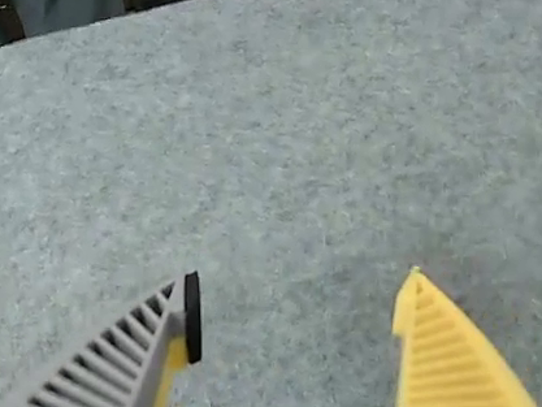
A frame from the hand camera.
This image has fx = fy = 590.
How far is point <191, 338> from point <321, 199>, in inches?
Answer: 11.1 in.
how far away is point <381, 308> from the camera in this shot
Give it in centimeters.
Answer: 36.3 cm.
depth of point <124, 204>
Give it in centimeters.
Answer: 39.7 cm.
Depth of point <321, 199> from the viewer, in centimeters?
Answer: 40.0 cm.
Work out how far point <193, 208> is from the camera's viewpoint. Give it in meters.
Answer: 0.395 m.
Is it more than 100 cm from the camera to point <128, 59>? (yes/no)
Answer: No.
